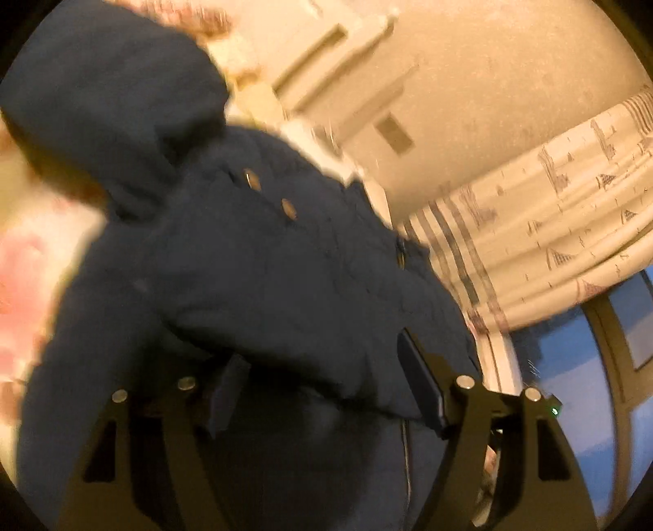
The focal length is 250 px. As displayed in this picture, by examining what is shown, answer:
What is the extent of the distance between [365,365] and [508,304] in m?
0.572

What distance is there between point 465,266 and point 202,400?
86.0 centimetres

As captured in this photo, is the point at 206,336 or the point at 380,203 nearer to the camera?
the point at 206,336

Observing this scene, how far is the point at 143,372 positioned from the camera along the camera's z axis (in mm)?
73

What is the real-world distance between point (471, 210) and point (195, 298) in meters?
0.909

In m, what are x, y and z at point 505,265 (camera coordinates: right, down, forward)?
(0.556, -0.007, 0.628)

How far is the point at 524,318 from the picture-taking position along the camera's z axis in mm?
481

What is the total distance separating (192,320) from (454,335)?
0.339 m

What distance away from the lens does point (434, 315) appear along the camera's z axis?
29.3 cm

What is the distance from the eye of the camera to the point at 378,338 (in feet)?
0.577

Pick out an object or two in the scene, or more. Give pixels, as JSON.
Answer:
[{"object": "jacket", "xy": [265, 266]}, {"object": "dark window", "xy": [592, 368]}]

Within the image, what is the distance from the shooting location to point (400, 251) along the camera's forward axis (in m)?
0.317

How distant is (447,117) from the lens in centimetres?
79.7

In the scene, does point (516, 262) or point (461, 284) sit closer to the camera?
point (516, 262)

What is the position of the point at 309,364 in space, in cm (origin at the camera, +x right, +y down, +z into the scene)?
(-0.8, 4.9, 12.0)

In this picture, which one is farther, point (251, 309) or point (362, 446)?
point (362, 446)

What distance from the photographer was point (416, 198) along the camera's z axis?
109.8 centimetres

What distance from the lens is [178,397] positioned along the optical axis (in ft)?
0.198
